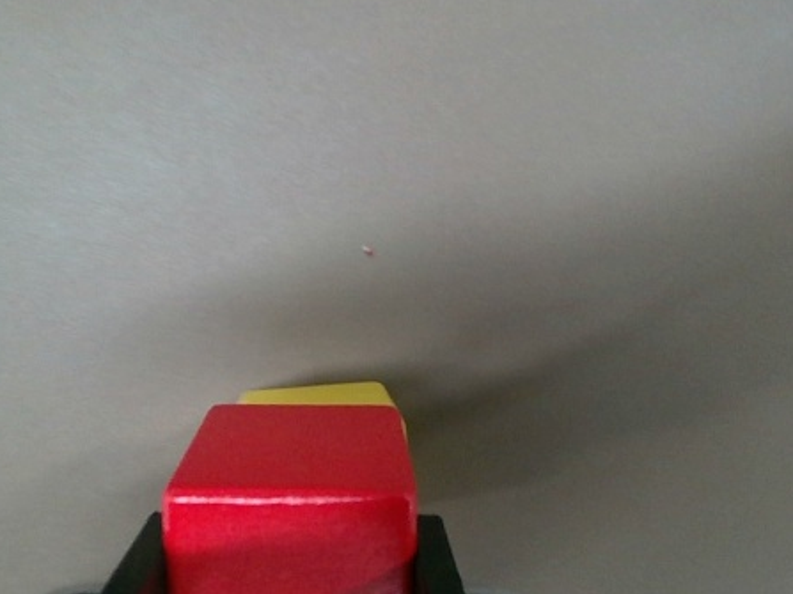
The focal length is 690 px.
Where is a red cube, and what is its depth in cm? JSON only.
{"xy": [290, 506], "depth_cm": 13.6}
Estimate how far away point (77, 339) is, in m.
0.23
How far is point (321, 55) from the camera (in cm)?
22.3
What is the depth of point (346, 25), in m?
0.22
